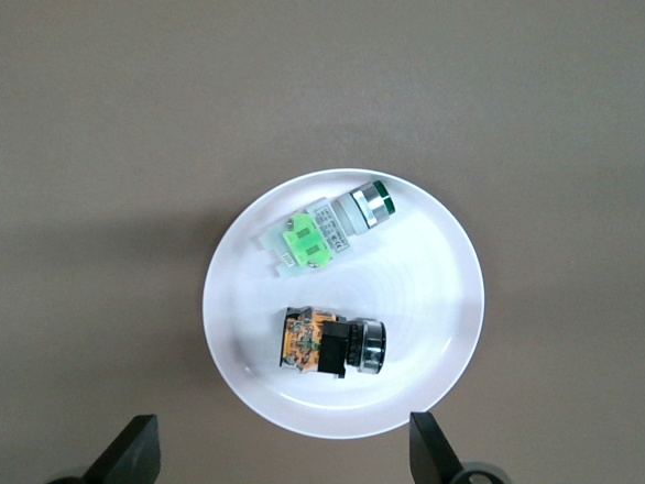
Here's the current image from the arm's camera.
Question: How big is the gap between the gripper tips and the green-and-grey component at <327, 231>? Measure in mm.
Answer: 124 millimeters away.

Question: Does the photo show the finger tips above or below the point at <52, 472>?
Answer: The finger tips appear above the point at <52, 472> in the photo.

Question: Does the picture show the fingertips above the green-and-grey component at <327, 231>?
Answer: No.

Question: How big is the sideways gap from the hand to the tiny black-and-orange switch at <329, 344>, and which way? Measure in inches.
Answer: Something like 0.9 inches to the right.

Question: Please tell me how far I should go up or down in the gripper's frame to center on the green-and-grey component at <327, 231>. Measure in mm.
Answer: Move 69 millimeters up.

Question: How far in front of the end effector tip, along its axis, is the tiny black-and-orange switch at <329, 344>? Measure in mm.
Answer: Roughly 109 millimeters ahead of the tips.

